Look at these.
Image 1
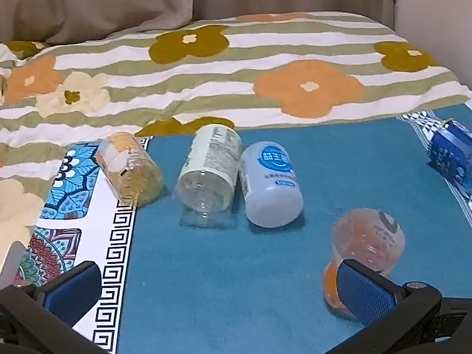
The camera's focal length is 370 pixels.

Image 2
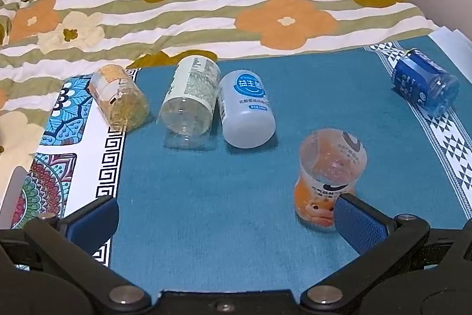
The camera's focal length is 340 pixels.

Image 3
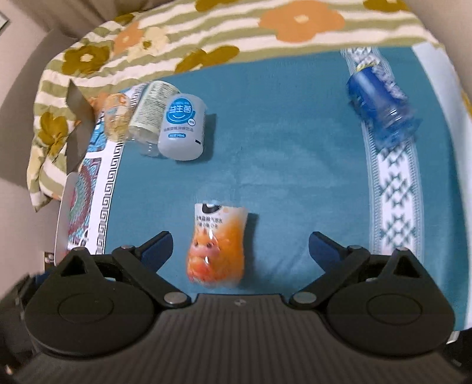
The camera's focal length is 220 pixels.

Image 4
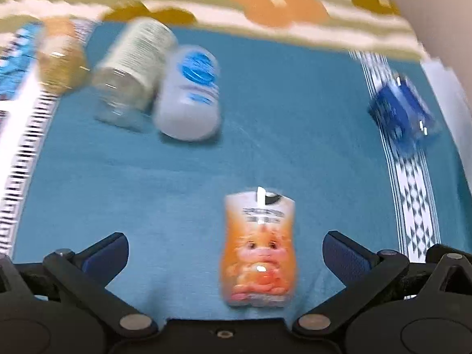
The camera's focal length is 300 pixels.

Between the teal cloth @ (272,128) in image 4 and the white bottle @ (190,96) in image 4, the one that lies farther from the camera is the teal cloth.
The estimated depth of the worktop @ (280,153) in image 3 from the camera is 267 millimeters.
